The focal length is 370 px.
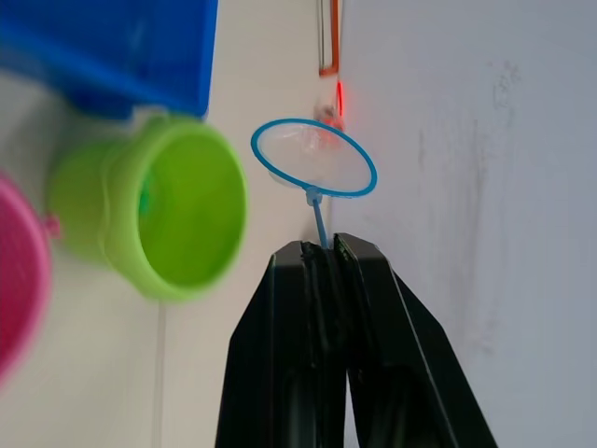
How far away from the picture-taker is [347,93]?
2.167 feet

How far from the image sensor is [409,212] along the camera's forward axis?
61.8 cm

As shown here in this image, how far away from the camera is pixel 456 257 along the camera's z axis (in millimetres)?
589

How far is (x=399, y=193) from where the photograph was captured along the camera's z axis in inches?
24.62

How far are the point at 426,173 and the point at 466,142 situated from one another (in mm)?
77

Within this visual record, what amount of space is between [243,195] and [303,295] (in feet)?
0.595

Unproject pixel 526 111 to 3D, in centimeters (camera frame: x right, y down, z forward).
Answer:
(34.4, -16.6, 54.2)

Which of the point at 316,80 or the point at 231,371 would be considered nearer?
the point at 231,371

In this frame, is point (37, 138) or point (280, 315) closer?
point (280, 315)

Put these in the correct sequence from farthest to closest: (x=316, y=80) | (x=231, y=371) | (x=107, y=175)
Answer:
(x=316, y=80), (x=107, y=175), (x=231, y=371)

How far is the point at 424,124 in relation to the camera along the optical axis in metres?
0.606

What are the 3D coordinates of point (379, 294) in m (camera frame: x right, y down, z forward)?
(0.014, 0.013, 0.066)

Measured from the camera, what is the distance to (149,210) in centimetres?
25.0

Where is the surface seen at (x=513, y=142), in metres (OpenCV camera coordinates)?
(0.329, -0.121, 0.551)

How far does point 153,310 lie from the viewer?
0.890 feet

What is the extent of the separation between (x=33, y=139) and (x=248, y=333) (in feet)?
0.656

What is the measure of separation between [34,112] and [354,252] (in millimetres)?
208

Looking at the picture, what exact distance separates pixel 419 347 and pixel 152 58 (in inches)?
9.59

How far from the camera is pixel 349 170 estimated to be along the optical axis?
0.697ft

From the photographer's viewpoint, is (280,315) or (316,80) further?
(316,80)

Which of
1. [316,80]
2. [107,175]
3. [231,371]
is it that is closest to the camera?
[231,371]

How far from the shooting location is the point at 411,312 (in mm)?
64
